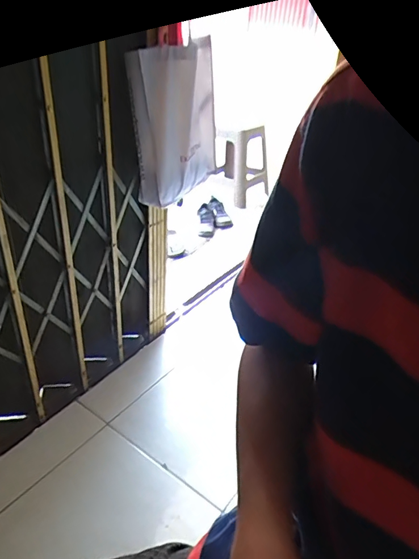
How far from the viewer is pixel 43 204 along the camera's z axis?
1.01 m

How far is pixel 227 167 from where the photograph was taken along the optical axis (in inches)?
107.32

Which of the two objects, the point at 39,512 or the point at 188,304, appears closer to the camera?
the point at 39,512

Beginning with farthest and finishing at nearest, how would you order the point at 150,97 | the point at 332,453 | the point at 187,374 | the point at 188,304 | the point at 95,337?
the point at 188,304
the point at 187,374
the point at 95,337
the point at 150,97
the point at 332,453

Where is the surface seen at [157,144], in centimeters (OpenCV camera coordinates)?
(-12.8, -33.1, 107.0)

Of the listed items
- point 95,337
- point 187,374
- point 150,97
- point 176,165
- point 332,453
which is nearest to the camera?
point 332,453

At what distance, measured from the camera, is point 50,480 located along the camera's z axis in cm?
108.8

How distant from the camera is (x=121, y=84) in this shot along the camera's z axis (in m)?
1.04

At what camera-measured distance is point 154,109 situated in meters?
1.03

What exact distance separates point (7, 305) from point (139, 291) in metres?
0.48

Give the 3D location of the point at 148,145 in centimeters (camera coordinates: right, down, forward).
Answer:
(-15.1, -33.2, 107.7)

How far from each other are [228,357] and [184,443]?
44.1 cm

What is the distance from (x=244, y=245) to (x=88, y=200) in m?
1.58

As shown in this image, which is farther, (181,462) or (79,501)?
(181,462)

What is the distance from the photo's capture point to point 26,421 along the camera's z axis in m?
1.22

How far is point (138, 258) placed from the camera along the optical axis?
133.5cm

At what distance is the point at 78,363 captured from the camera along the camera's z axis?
4.326 feet

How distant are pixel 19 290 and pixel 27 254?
87mm

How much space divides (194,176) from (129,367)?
64.1 cm

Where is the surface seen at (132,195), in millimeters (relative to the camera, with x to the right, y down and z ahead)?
(-217, -236, 1219)

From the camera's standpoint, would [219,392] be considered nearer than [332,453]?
No

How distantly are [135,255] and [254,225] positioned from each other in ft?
4.82

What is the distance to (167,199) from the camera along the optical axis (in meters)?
1.18
